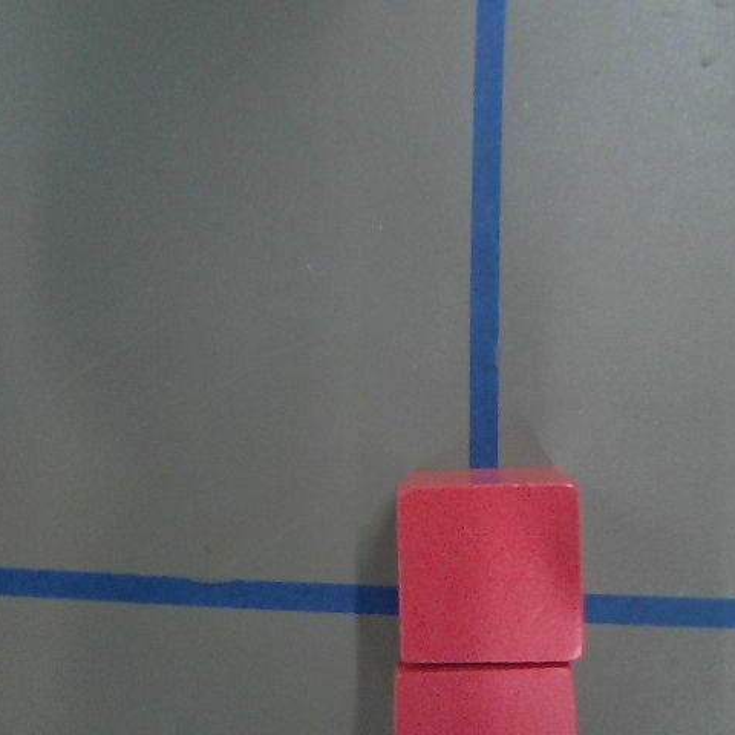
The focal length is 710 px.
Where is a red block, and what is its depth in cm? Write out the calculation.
Pixel: (487, 536)
Opposite edges: (400, 565), (579, 565)
Size in the image = 579 - 400 = 179 px
True size ≈ 4.9 cm
Depth = focal length * true size / size in the image = 710 * 4.9 / 179 = 19.4 cm
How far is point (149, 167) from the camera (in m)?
0.256
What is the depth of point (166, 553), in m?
0.252
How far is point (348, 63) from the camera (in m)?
0.253
